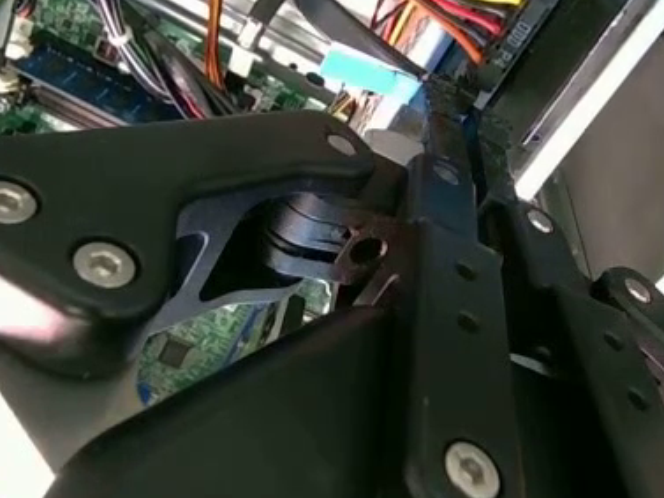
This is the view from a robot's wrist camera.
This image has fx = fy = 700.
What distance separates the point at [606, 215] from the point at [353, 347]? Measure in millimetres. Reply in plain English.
Measured point to point, the point at [606, 215] and the point at [353, 347] are 199 millimeters apart.

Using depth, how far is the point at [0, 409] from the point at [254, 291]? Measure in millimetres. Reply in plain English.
The Euclidean distance from the point at [0, 409] to the point at [254, 291] measures 50 millimeters.

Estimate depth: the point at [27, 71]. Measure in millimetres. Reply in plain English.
The point at [27, 71] appears at a camera distance of 295 millimeters.

